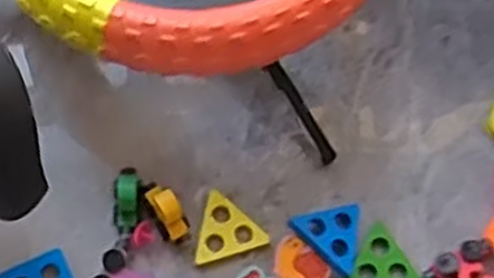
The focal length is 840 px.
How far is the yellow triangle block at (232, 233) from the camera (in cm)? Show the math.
Opposite edges: (214, 189), (214, 263)
Physical size ≈ 5.1 cm
Apparent size = 263 - 189 = 74 px
Depth = focal length * physical size / apparent size = 840 * 5.1 / 74 = 57.9 cm
